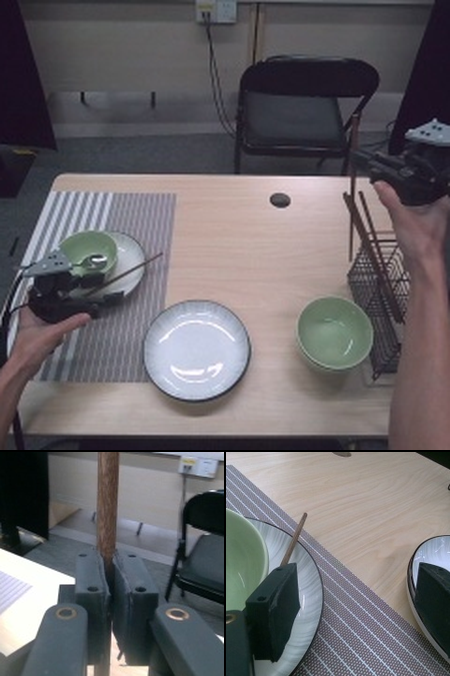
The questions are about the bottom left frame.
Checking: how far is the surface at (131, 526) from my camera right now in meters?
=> 2.15
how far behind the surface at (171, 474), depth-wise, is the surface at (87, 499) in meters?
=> 0.34
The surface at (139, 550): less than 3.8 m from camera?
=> Yes.
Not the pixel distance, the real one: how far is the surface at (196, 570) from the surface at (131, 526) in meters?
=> 1.20
